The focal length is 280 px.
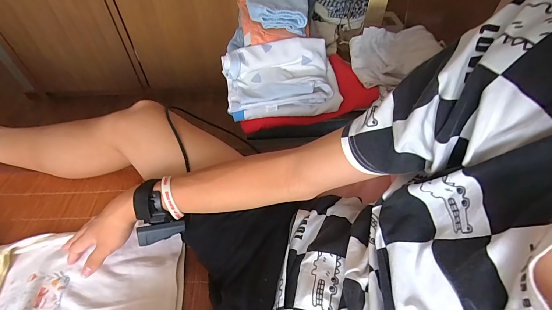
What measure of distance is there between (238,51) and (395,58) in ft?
1.107

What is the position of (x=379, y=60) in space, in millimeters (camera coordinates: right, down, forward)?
(239, -218, 653)

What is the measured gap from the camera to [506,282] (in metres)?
0.187

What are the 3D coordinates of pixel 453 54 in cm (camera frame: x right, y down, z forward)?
(14.3, -8.0, 22.8)

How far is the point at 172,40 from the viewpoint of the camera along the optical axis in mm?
1395

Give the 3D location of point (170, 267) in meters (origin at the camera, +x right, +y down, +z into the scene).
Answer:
(-0.175, 0.188, 0.473)

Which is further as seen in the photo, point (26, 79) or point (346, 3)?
point (26, 79)

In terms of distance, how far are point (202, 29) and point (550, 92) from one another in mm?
1390

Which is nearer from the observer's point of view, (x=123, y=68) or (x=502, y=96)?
(x=502, y=96)

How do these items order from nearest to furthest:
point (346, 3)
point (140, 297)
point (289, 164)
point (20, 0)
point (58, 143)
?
point (289, 164) < point (140, 297) < point (58, 143) < point (346, 3) < point (20, 0)

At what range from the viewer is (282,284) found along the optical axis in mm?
326

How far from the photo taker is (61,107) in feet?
5.452

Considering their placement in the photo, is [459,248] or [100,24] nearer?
[459,248]

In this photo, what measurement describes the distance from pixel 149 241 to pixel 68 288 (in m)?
0.175

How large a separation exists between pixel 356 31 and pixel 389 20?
0.737 feet

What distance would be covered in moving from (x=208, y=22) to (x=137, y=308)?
1225mm

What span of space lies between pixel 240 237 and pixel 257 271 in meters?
0.074

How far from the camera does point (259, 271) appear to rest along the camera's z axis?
1.112ft

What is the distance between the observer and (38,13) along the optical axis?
4.175 feet

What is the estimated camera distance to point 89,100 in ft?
5.412

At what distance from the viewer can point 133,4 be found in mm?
1260

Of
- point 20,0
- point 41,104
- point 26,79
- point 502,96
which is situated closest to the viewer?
point 502,96

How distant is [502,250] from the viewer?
19.0cm
